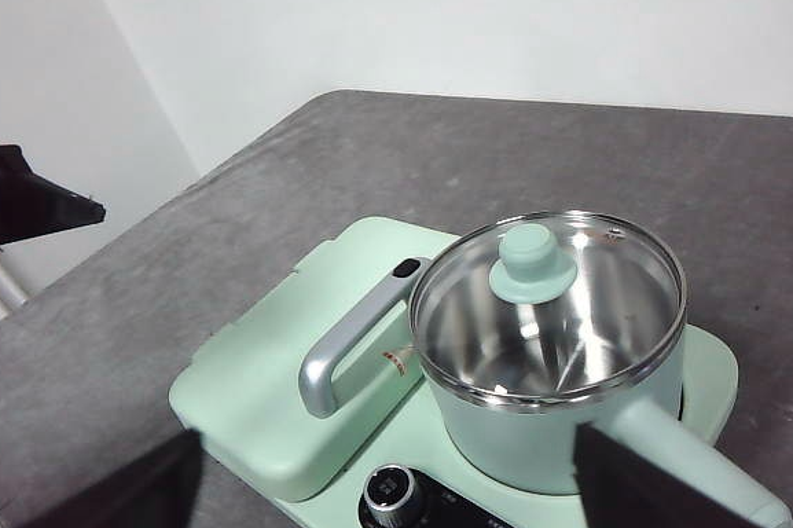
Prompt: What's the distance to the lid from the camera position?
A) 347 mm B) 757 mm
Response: A

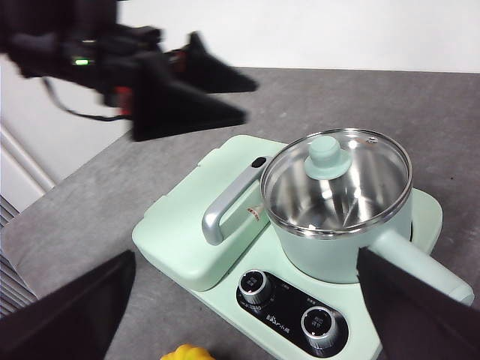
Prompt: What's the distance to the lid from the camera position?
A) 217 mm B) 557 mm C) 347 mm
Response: C

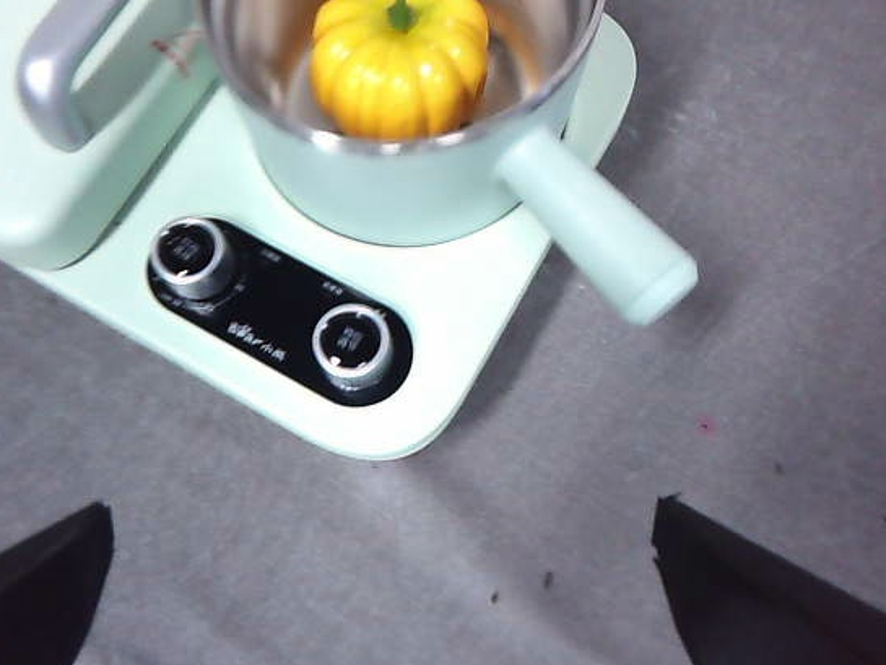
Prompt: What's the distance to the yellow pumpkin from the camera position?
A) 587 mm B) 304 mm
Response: B

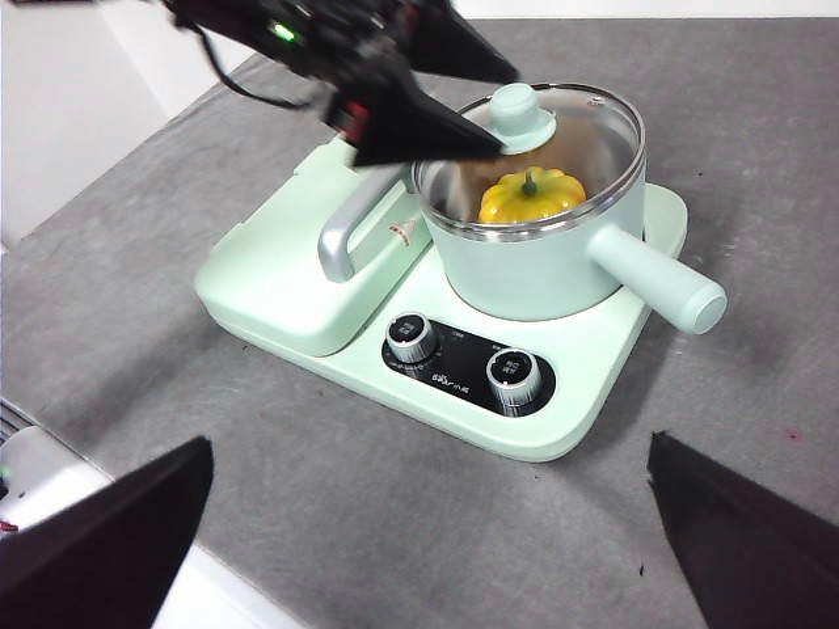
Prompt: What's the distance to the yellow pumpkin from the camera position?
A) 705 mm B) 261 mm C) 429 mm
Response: C

